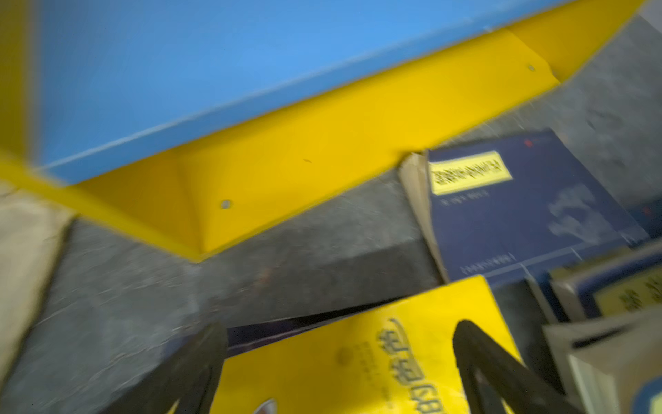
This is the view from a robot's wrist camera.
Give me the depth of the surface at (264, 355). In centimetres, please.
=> approx. 13.2 centimetres
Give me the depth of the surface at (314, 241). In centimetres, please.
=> approx. 22.9 centimetres
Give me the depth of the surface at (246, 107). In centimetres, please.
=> approx. 11.1 centimetres
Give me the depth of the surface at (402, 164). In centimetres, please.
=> approx. 26.6 centimetres
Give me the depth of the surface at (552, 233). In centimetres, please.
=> approx. 21.3 centimetres
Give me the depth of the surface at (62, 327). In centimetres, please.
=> approx. 19.5 centimetres
